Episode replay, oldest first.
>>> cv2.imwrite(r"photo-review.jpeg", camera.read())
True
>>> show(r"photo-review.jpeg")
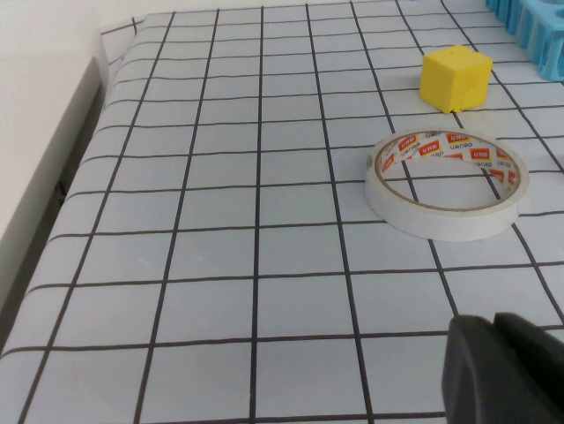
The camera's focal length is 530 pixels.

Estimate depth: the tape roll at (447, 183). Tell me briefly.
The depth of the tape roll at (447, 183) is 35.3 centimetres.
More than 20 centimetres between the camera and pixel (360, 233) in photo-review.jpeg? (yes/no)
Yes.
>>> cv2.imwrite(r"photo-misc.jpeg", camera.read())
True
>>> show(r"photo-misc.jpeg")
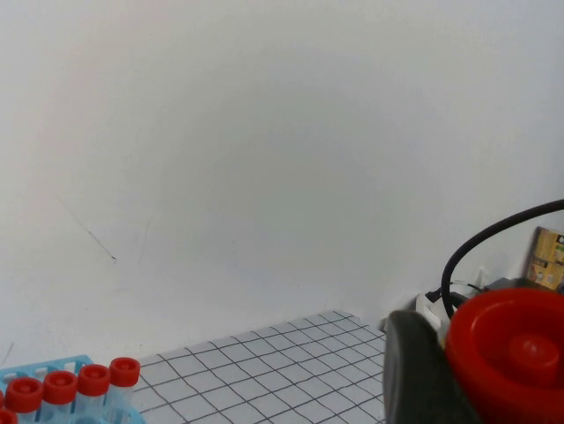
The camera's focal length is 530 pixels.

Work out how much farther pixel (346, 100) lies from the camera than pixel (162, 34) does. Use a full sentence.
The additional distance from the camera to pixel (346, 100), beyond pixel (162, 34), is 23.8 centimetres.
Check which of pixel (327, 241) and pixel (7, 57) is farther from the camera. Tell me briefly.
For pixel (327, 241) versus pixel (7, 57), the deeper object is pixel (327, 241).
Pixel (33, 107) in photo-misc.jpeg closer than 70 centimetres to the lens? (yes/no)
Yes.
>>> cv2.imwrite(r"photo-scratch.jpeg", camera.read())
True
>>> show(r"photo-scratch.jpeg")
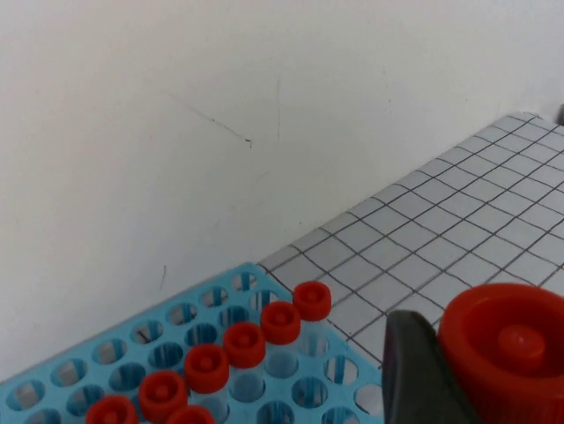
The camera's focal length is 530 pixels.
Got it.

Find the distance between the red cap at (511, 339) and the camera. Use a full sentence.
Judging by eye, the red cap at (511, 339) is 10.3 centimetres from the camera.
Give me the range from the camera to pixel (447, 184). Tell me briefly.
Pixel (447, 184) sits 72.3 centimetres from the camera.
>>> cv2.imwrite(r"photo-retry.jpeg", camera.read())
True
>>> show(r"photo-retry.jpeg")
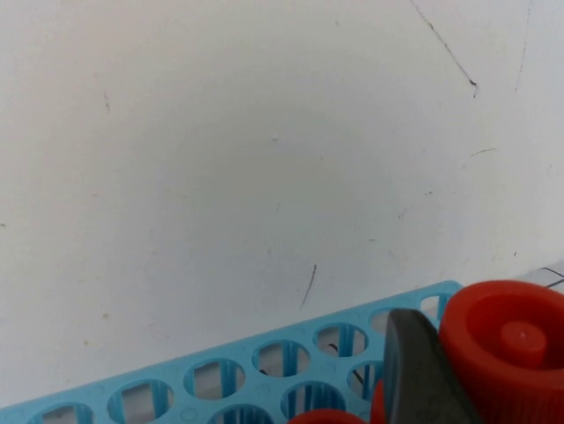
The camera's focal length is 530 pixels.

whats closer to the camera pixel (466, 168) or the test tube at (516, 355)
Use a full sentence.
Between pixel (466, 168) and the test tube at (516, 355), the one more in the foreground is the test tube at (516, 355).
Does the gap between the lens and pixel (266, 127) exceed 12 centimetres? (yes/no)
Yes.
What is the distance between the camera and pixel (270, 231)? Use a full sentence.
From where the picture was taken, pixel (270, 231) is about 29.7 centimetres away.
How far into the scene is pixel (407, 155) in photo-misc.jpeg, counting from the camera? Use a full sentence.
Along the camera's viewing axis, pixel (407, 155) in photo-misc.jpeg is 98.6 centimetres out.
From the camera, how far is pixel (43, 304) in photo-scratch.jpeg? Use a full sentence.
Relative to the camera, pixel (43, 304) in photo-scratch.jpeg sits at a depth of 43.8 centimetres.
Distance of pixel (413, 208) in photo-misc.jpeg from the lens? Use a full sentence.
Along the camera's viewing axis, pixel (413, 208) in photo-misc.jpeg is 107.1 centimetres out.
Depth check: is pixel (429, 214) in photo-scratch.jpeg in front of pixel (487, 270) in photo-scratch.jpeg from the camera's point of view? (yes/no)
No.
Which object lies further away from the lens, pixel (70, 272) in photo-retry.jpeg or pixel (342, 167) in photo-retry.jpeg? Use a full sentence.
Between pixel (70, 272) in photo-retry.jpeg and pixel (342, 167) in photo-retry.jpeg, the more distant from the lens is pixel (342, 167) in photo-retry.jpeg.
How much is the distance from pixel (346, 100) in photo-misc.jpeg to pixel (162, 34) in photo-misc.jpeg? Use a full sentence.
Pixel (346, 100) in photo-misc.jpeg and pixel (162, 34) in photo-misc.jpeg sit about 32.9 centimetres from each other.
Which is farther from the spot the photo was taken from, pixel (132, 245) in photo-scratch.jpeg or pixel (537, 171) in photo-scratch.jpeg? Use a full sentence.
Measured from the camera, the farther of pixel (132, 245) in photo-scratch.jpeg and pixel (537, 171) in photo-scratch.jpeg is pixel (537, 171) in photo-scratch.jpeg.
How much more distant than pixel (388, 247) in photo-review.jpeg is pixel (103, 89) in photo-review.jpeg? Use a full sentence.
The distance from the camera to pixel (103, 89) in photo-review.jpeg exceeds that to pixel (388, 247) in photo-review.jpeg by 36.9 centimetres.
